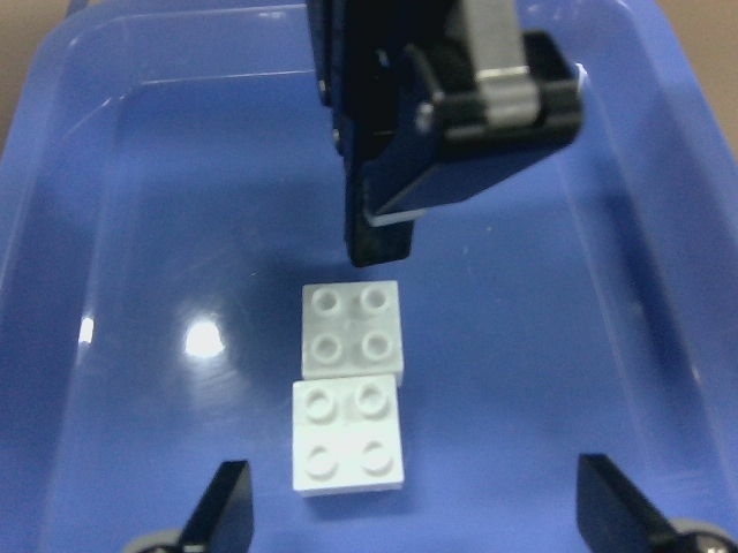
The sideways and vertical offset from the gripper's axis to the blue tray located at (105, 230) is 12.0 cm to the left and 7.1 cm up.
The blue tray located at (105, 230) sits 15.2 cm from the gripper's fingertips.
